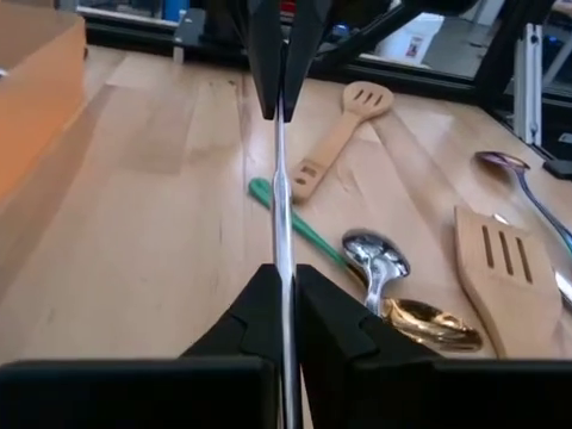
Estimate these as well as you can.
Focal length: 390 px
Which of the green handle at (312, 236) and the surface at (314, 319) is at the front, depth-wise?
the surface at (314, 319)
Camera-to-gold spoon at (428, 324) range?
20.9 centimetres
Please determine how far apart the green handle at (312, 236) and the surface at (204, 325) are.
9.9 centimetres
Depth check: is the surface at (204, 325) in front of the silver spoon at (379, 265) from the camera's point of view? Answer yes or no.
yes
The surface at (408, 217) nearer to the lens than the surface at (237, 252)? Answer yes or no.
no
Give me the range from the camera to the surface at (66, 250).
20.6 centimetres
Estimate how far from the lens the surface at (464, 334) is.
21.0 centimetres
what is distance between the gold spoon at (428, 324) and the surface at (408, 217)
11.8 centimetres
